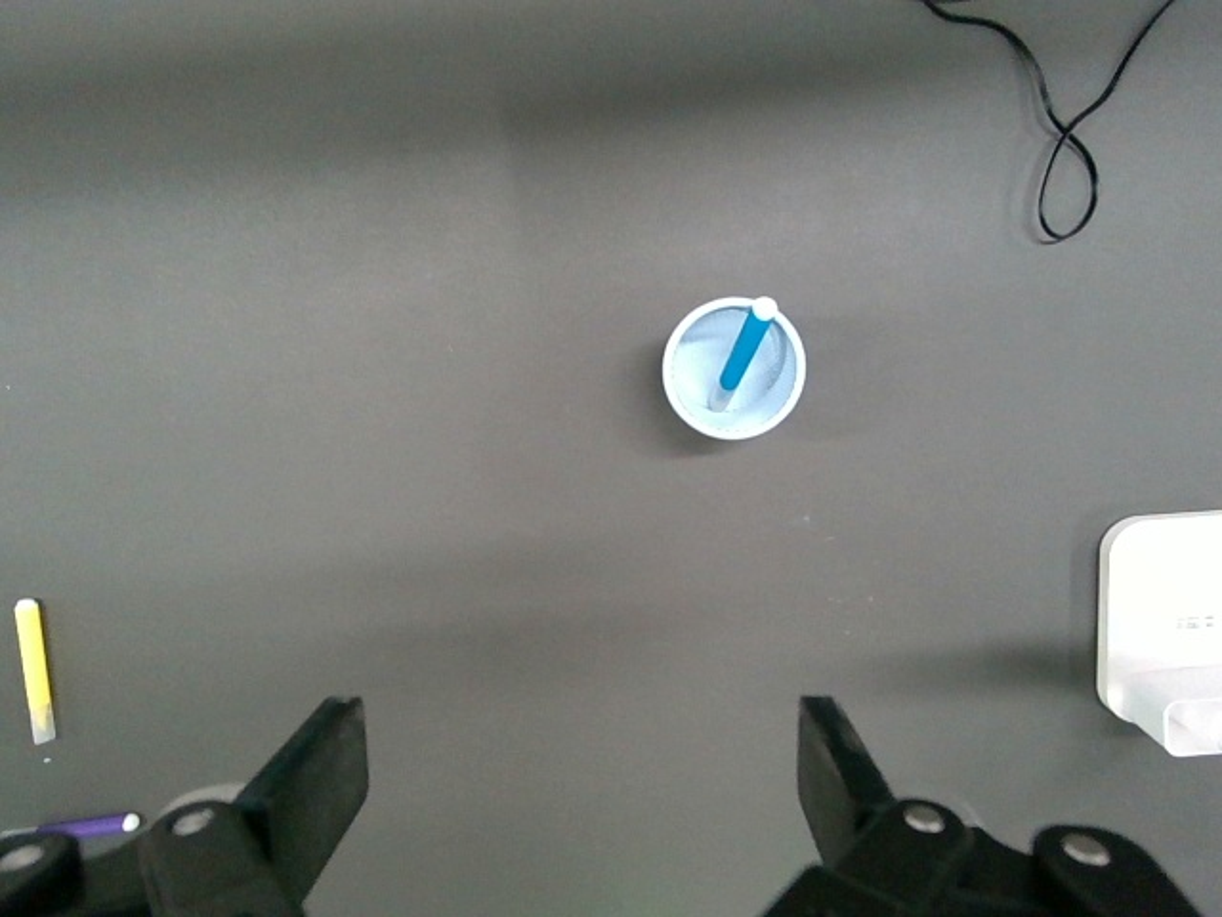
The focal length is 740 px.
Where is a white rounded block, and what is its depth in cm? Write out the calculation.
Position in the image: (1165, 631)
Edge pixels: (1158, 514), (1158, 744)
Size in the image = 744 − 514 = 230 px
Physical size ≈ 17.0 cm
Depth = focal length × physical size / size in the image = 740 × 17.0 / 230 = 54.7 cm
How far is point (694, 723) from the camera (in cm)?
62.8
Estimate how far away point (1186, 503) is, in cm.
56.9
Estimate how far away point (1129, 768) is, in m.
0.613
